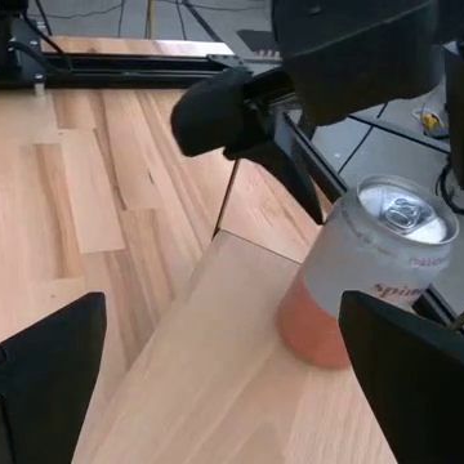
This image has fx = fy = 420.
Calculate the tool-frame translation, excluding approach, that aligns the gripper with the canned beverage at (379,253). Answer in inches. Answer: 3.5 in right and 1.2 in down.
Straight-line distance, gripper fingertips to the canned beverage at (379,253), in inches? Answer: Roughly 5.6 in.
